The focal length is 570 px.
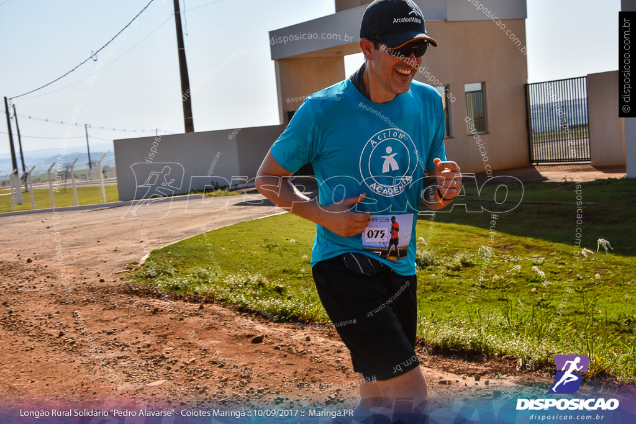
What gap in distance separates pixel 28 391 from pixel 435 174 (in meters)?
3.06

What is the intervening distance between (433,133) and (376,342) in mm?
1041

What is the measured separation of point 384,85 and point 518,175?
48.6 feet

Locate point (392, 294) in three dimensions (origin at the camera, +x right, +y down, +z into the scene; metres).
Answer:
(0.33, 0.36, 2.47)

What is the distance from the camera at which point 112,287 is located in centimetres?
672

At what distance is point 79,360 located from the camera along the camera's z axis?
4.33 meters

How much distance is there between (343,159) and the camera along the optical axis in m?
2.41

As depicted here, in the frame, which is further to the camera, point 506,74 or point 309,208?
point 506,74

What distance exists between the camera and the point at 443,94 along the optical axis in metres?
17.4

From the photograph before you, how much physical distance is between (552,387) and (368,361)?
1747mm

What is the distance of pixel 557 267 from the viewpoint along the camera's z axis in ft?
20.2

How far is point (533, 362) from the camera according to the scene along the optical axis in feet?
12.2

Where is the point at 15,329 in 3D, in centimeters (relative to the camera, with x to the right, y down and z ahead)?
(-283, 110, 531)

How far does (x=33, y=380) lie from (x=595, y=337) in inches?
159

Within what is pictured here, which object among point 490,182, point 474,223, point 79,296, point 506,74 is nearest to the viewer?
point 79,296

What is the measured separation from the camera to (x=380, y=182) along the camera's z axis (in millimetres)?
2441

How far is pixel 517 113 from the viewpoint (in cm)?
1877

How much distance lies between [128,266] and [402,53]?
6.47m

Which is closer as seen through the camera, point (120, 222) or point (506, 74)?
point (120, 222)

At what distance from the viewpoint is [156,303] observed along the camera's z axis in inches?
236

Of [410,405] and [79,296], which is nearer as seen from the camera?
[410,405]

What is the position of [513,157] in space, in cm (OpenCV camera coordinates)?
(651, -182, 1881)

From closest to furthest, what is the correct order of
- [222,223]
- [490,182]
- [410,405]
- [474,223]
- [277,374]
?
[410,405] < [277,374] < [474,223] < [222,223] < [490,182]
